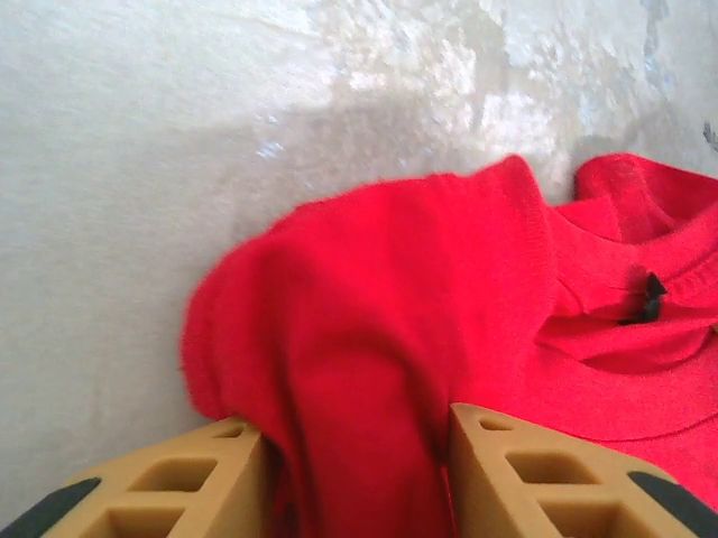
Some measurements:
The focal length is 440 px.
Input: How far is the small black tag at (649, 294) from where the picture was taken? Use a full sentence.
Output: From the lens, the small black tag at (649, 294) is about 14.6 cm away.
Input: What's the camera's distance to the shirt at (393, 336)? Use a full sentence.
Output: Looking through the camera, the shirt at (393, 336) is about 8.0 cm away.
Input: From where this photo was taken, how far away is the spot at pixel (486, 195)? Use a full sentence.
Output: The camera is separated from the spot at pixel (486, 195) by 10.6 cm.
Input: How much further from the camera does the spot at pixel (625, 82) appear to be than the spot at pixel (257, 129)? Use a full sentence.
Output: The camera's distance to the spot at pixel (625, 82) is greater than its distance to the spot at pixel (257, 129) by 9.8 cm.
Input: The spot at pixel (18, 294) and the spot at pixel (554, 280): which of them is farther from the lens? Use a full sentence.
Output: In this photo, of the spot at pixel (18, 294) and the spot at pixel (554, 280), the more distant one is the spot at pixel (554, 280).
